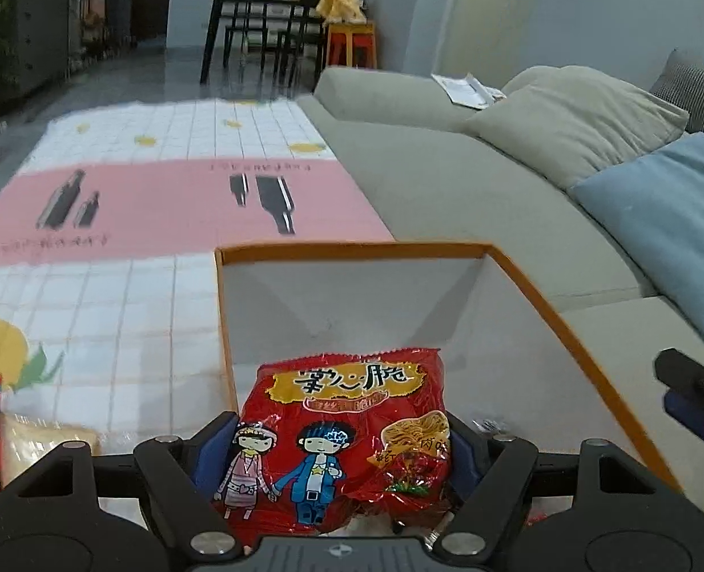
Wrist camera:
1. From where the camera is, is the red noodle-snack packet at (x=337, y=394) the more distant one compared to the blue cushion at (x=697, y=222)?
no
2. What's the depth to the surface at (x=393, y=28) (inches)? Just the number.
98.2
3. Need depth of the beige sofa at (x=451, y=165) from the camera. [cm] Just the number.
81.4
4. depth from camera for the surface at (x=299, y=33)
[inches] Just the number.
117.4
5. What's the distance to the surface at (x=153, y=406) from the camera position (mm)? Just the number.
285
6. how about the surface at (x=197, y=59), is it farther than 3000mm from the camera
yes
